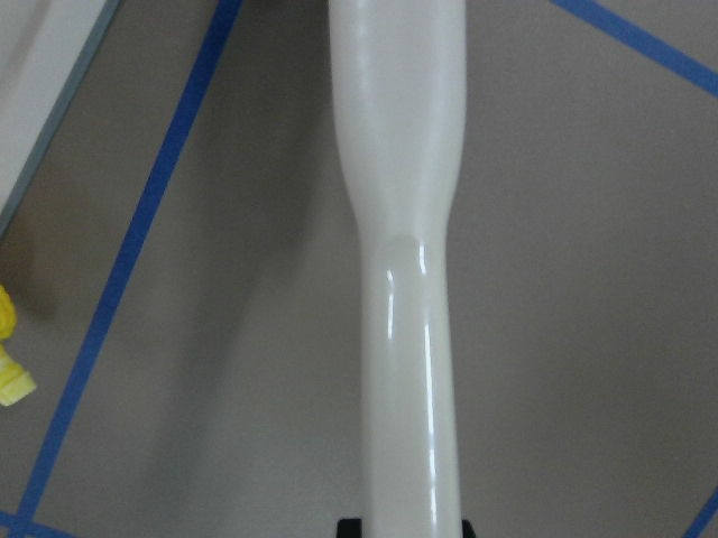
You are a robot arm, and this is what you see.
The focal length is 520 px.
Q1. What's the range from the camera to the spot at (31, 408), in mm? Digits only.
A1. 290

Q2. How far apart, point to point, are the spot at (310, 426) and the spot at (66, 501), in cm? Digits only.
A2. 15.1

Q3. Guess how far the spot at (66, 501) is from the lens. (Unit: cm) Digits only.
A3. 30.5

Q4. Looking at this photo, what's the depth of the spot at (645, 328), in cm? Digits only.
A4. 30.0

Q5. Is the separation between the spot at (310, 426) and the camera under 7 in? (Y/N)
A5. N.

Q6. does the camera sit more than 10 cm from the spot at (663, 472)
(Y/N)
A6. Y.

